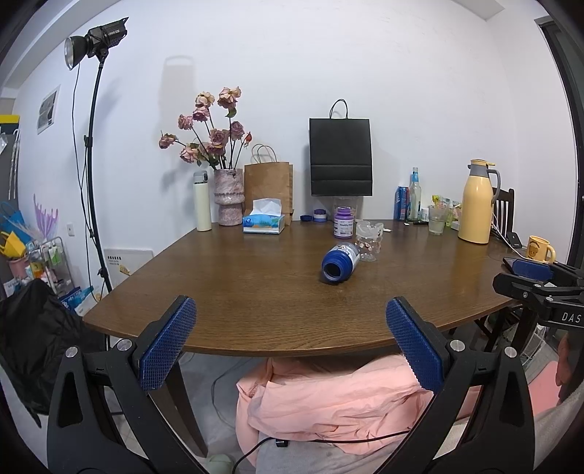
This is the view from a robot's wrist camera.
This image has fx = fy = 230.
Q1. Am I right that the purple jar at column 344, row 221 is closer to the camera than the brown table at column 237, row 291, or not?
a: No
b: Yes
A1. a

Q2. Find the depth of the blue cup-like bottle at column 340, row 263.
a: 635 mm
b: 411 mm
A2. b

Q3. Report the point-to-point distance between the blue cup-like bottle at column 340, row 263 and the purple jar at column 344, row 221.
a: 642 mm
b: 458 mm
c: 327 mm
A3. c

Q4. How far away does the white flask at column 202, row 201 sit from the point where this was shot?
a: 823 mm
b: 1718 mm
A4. a

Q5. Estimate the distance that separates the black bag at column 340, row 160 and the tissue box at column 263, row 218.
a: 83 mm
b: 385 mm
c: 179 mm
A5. b

